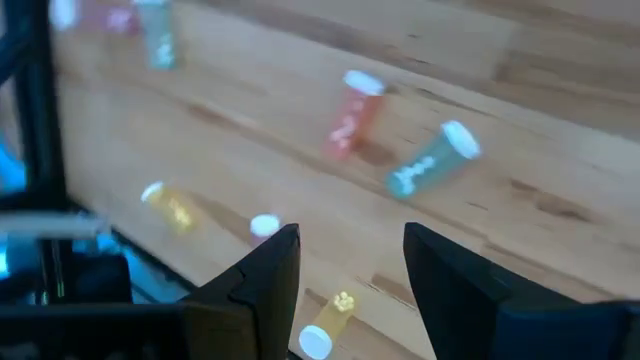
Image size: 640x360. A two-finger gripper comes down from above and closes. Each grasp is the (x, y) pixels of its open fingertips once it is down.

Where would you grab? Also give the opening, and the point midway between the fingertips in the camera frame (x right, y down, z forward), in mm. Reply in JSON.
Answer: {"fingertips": [[259, 239], [274, 203]], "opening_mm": 47, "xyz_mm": [-58, 41, 314]}

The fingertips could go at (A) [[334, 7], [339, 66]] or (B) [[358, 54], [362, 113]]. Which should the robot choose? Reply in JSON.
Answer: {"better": "B", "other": "misses"}

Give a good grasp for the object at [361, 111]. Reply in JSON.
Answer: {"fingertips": [[332, 101], [405, 76]]}

